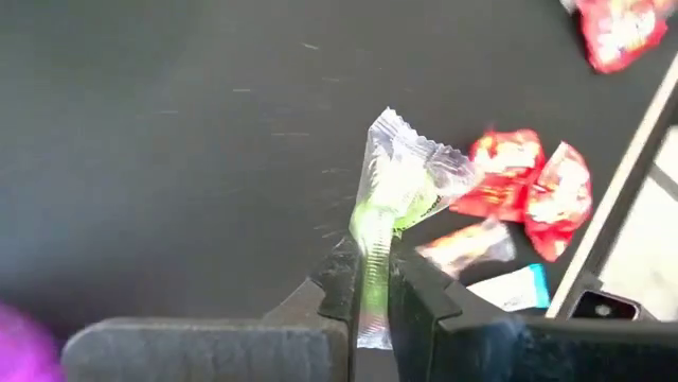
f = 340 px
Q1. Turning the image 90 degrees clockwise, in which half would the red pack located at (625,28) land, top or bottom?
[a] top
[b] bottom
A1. [b] bottom

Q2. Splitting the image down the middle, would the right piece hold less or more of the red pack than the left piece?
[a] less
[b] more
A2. [b] more

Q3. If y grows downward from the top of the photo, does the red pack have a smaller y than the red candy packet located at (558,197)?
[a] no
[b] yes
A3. [b] yes

